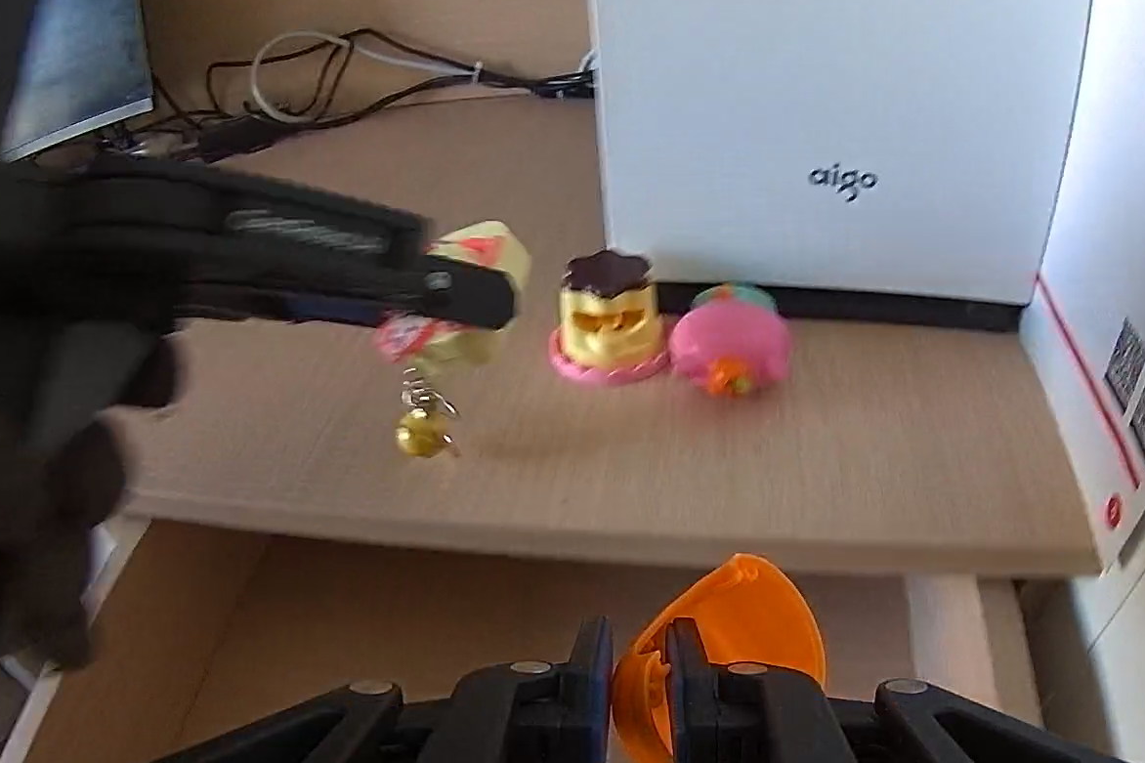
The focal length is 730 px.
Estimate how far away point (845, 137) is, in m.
0.296
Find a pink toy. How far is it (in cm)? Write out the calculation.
Pixel: (729, 354)
Edges: (669, 335), (793, 347)
Apparent span = √((793 − 669)² + (347 − 335)²) = 125 px
Real span ≈ 5.5 cm
Distance = focal length × real span / apparent span = 730 × 5.5 / 125 = 32.1 cm
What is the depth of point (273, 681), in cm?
34.9
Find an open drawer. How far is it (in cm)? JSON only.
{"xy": [333, 631], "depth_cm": 37.2}
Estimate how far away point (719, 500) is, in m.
0.280
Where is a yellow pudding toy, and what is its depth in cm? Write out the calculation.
Pixel: (607, 319)
Edges: (608, 249), (608, 383)
Apparent span = 383 − 249 = 134 px
Real span ≈ 6.4 cm
Distance = focal length × real span / apparent span = 730 × 6.4 / 134 = 34.9 cm
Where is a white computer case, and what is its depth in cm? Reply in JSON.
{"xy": [831, 46], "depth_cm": 27.0}
